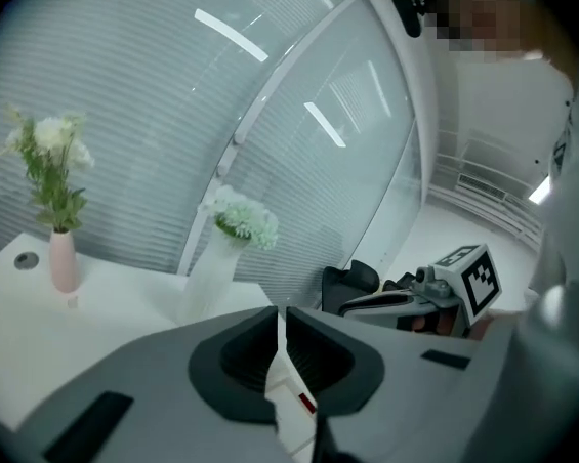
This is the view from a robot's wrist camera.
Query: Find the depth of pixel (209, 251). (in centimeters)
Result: 24.5 cm
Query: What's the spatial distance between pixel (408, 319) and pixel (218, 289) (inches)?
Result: 11.2 in
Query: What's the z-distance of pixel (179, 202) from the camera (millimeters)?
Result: 357 mm
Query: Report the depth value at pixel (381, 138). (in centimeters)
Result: 80.9 cm
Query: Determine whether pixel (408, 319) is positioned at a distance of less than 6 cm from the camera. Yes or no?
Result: no
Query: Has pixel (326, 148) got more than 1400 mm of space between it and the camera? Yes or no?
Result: no
